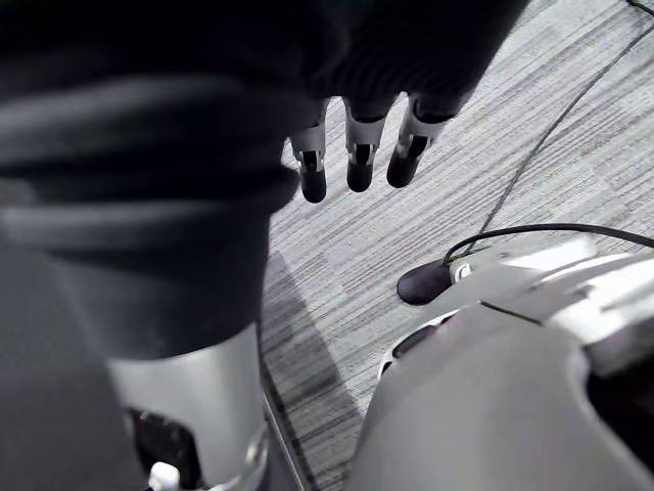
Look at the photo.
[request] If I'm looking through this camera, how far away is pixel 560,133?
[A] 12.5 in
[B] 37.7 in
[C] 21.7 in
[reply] C
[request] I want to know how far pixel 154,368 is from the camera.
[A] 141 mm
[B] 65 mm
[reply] B
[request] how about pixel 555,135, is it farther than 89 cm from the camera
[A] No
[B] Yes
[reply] A
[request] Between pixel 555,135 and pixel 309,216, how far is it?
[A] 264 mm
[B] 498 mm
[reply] B
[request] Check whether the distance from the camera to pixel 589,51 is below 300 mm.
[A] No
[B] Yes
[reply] A
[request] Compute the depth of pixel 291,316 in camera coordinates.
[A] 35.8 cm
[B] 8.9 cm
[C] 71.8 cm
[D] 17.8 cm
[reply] C
